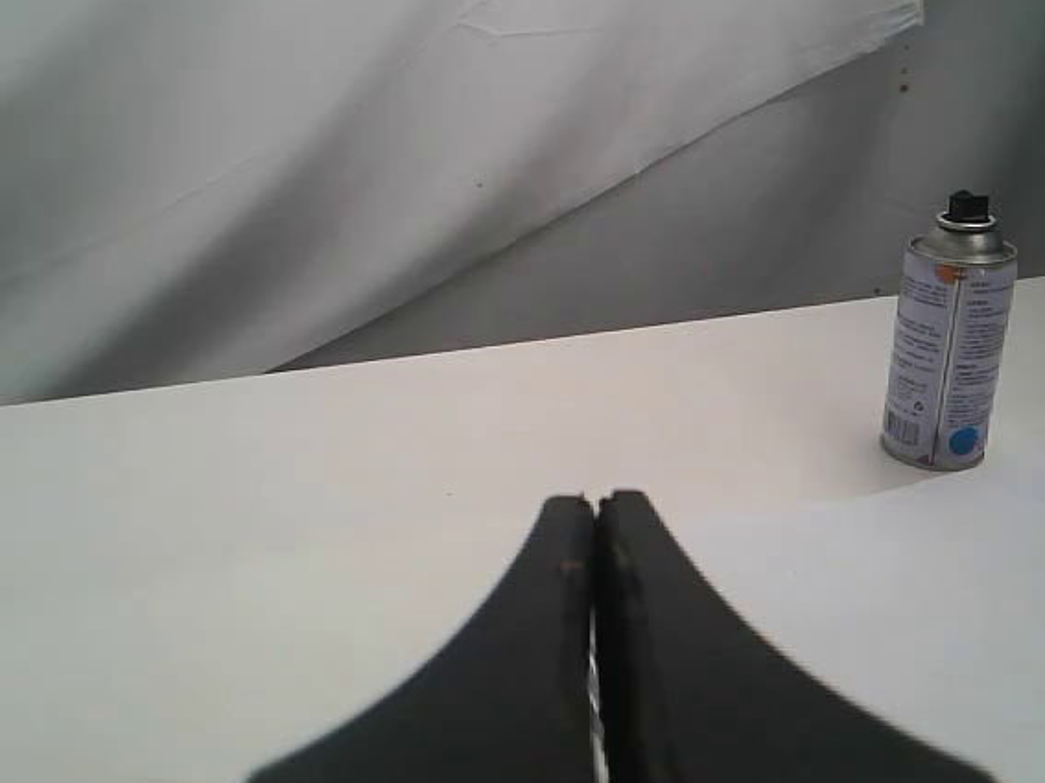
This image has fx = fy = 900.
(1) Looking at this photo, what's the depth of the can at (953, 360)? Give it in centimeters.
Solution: around 50.9 cm
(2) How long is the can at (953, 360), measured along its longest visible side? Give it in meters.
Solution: around 0.164 m
